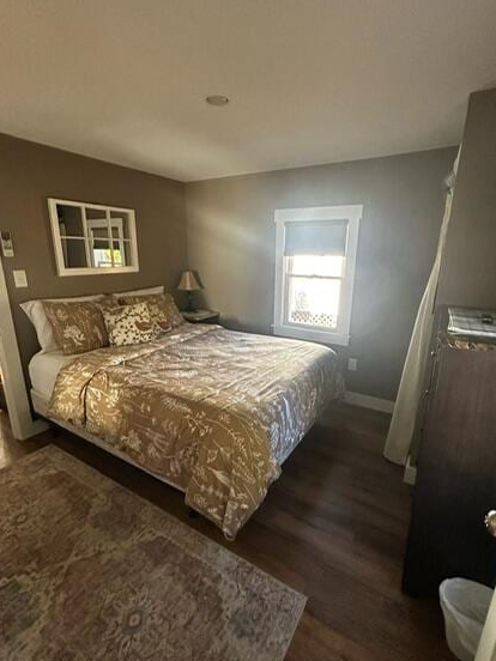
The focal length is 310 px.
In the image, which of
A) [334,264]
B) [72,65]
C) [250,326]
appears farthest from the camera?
[250,326]

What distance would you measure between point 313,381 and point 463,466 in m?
1.17

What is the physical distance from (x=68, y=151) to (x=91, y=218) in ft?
1.84

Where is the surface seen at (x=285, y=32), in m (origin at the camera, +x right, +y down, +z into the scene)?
(0.15, -1.19, 1.24)

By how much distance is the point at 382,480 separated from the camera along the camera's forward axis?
209 centimetres

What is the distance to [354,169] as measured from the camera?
2.82 m

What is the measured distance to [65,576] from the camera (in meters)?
1.48

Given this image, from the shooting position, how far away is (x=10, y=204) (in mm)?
2421

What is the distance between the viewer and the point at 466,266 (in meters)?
1.70

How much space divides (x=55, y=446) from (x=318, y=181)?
10.9 ft

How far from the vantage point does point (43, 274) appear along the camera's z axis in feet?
8.79

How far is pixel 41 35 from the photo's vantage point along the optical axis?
129cm

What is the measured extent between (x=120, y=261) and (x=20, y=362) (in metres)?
1.33

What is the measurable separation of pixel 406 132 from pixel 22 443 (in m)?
3.79

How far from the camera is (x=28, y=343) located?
2621mm

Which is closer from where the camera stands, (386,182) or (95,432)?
(95,432)

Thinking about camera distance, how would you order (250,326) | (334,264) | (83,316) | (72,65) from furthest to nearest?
(250,326)
(334,264)
(83,316)
(72,65)

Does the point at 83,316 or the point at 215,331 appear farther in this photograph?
the point at 215,331

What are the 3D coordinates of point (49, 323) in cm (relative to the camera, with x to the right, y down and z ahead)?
(-158, -5, 250)

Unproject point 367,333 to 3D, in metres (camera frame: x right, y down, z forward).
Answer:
(1.19, 0.03, 3.02)

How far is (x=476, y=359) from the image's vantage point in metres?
1.08

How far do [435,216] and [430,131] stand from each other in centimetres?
66

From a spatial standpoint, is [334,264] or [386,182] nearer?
[386,182]
